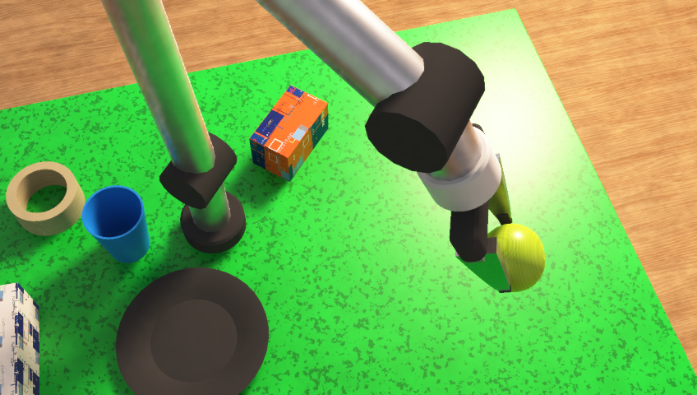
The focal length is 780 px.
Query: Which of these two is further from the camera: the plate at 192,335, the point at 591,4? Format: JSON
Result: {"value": "point at 591,4"}
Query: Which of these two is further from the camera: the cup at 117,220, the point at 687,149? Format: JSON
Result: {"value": "point at 687,149"}
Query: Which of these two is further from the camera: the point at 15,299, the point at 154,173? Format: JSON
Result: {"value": "point at 154,173"}
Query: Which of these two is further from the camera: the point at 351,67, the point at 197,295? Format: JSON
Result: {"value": "point at 197,295"}
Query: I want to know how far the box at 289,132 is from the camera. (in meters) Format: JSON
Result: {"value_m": 1.209}
